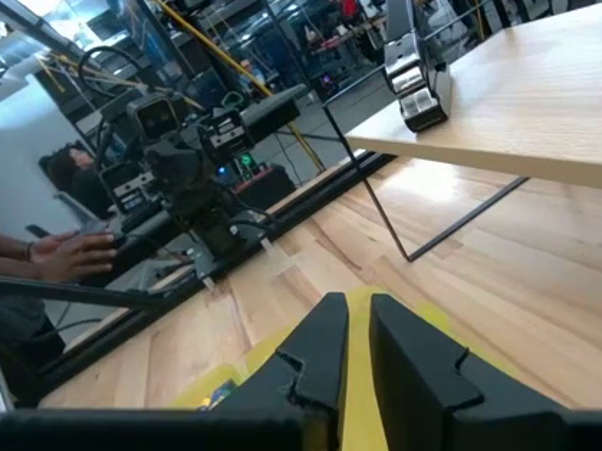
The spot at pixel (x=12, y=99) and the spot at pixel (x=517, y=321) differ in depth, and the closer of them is the spot at pixel (x=517, y=321).
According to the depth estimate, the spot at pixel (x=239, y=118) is 61.4 centimetres from the camera.
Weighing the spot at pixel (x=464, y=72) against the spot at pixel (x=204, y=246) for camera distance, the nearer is the spot at pixel (x=464, y=72).
